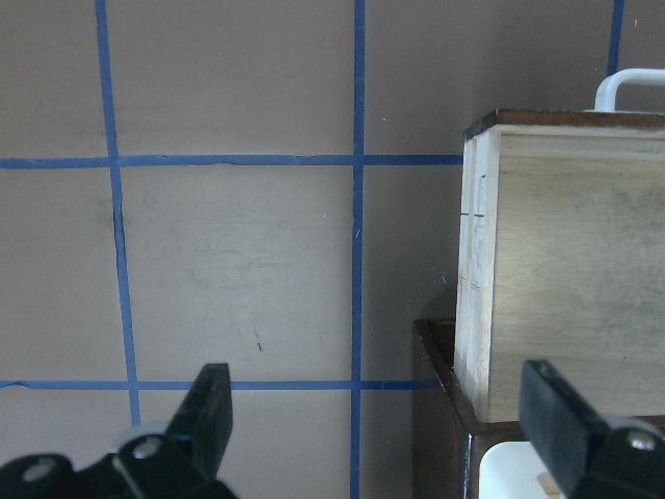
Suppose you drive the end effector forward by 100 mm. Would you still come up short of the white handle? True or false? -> true
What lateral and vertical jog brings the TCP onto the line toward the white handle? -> 184 mm right, then 116 mm up
